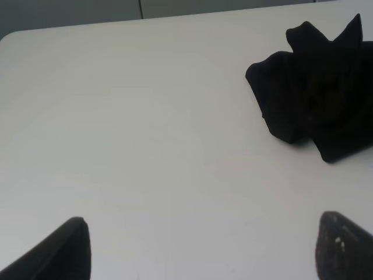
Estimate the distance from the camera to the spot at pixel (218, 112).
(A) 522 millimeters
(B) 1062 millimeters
A

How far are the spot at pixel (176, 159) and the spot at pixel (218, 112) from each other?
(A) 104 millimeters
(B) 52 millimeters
A

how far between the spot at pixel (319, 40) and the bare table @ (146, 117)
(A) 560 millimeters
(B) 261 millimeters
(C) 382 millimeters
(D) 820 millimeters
B

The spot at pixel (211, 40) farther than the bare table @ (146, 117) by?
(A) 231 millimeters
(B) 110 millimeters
B

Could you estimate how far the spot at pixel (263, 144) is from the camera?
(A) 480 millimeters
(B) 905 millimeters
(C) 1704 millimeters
A

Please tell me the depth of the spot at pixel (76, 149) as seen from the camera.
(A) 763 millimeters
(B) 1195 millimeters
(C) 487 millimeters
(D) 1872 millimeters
C

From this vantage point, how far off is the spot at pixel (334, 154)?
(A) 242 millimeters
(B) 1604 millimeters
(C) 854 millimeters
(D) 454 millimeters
D

